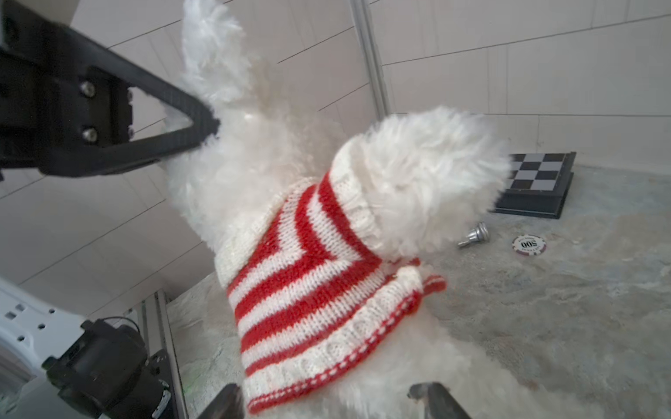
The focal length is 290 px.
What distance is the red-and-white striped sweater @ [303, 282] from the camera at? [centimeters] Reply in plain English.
The red-and-white striped sweater @ [303, 282] sits 11.4 centimeters from the camera.
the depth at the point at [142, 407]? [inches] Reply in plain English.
The depth of the point at [142, 407] is 14.4 inches.
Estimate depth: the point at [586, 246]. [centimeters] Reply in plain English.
From the lens, the point at [586, 246] is about 39.8 centimeters away.
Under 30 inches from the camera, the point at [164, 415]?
yes
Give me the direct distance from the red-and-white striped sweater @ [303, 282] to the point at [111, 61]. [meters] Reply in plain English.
The segment joining the red-and-white striped sweater @ [303, 282] and the point at [111, 61] has a length of 0.141 meters.
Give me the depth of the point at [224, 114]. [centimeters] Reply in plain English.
The distance from the camera to the point at [224, 114] is 16.2 centimeters.
